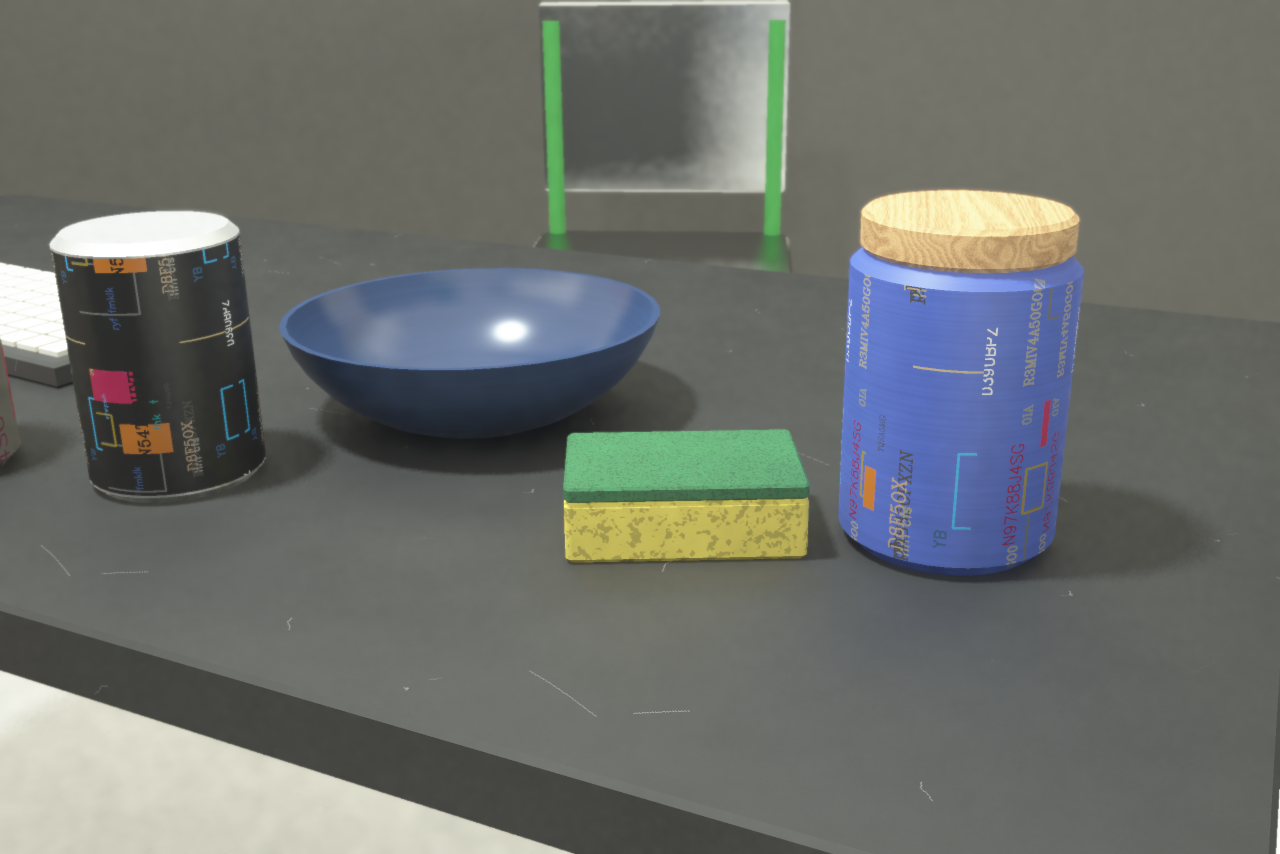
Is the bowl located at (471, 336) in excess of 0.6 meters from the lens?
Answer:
Yes.
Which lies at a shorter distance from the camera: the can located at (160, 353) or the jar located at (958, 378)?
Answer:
The jar.
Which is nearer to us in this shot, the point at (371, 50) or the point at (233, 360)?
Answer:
The point at (233, 360).
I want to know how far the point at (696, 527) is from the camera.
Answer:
Around 0.486 meters.
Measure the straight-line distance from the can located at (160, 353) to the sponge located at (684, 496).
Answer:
Around 0.219 meters.
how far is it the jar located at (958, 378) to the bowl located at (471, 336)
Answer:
Around 0.332 meters.
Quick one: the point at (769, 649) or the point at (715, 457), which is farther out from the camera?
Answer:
The point at (715, 457).
